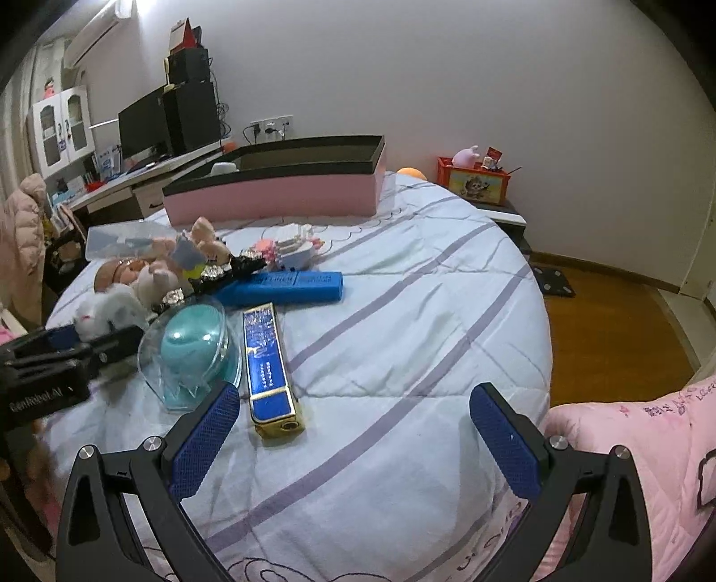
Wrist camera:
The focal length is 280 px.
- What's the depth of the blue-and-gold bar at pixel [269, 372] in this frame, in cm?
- The camera is 12.2 cm from the blue-and-gold bar at pixel [269, 372].
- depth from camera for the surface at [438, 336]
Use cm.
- The camera is 14.6 cm from the surface at [438, 336].
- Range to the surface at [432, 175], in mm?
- Close to 1252 mm.
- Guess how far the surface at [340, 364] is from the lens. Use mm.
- It's roughly 137 mm from the lens.
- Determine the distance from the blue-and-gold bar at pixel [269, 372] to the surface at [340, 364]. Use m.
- About 0.036 m, straight-line.
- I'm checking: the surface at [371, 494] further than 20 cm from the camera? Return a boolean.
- False
